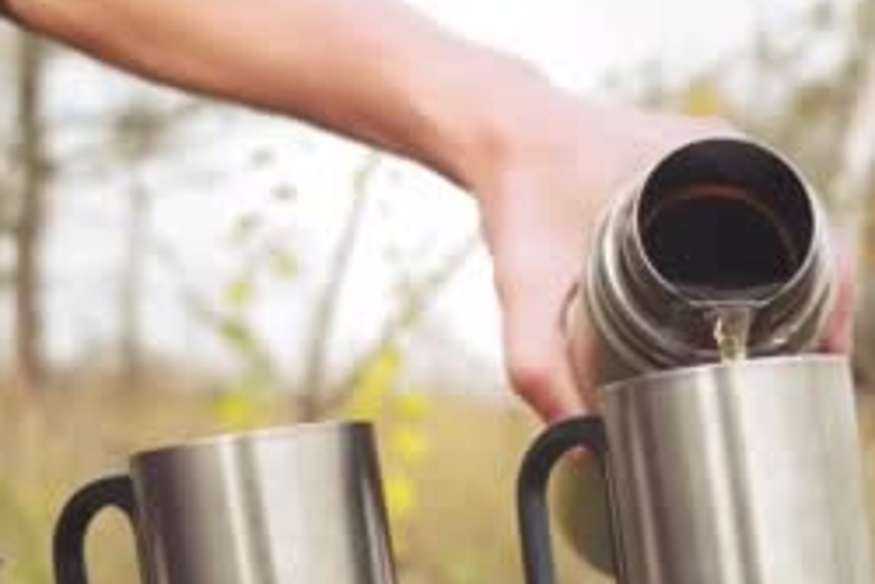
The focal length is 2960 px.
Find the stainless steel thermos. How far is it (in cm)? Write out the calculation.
Pixel: (694, 285)
Edges: (554, 505), (778, 155)
Apparent size = √((778 − 554)² + (505 − 155)²) = 416 px
True size ≈ 12.4 cm
Depth = focal length × true size / apparent size = 2960 × 12.4 / 416 = 88.2 cm
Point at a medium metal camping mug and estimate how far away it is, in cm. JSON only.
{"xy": [719, 522], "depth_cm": 82.2}
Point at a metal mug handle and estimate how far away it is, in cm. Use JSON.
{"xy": [547, 554], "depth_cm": 86.6}
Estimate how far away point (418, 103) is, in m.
0.965
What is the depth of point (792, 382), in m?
0.819
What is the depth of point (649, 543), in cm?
83.3
